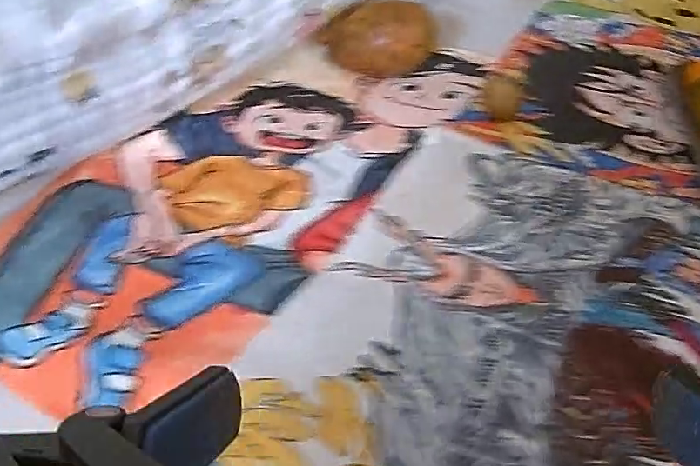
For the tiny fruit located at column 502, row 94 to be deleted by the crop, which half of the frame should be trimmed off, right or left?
right

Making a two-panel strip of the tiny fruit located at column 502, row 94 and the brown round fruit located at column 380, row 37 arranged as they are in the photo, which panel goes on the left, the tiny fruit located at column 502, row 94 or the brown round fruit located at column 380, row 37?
the brown round fruit

